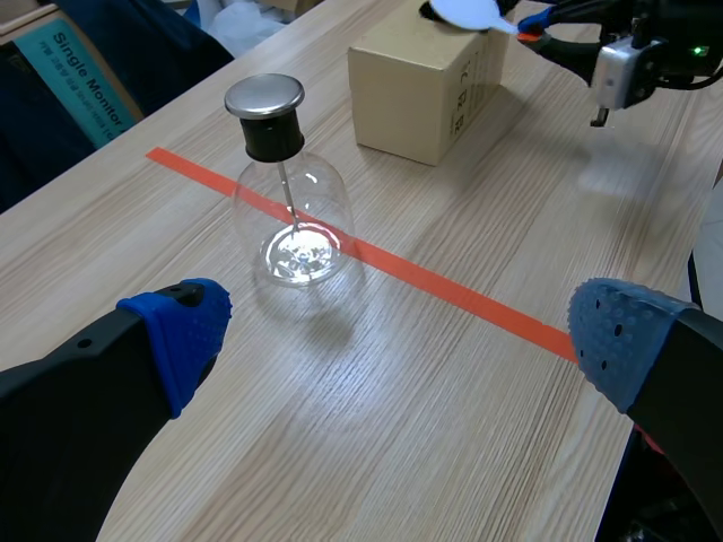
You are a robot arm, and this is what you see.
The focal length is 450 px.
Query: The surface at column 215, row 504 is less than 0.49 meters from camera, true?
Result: yes
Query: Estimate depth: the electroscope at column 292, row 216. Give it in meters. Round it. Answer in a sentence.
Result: Seen from the camera, the electroscope at column 292, row 216 lies at a depth of 0.32 meters.
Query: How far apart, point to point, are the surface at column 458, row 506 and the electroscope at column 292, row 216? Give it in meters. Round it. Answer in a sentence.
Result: distance from the surface at column 458, row 506 to the electroscope at column 292, row 216 is roughly 0.22 meters
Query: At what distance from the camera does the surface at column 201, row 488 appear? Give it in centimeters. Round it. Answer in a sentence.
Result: From the viewpoint of this photo, the surface at column 201, row 488 is 28 centimeters away.
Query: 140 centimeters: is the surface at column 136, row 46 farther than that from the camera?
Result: no
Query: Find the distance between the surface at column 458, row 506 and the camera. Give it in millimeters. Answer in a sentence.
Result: The distance from the camera to the surface at column 458, row 506 is 266 millimeters.
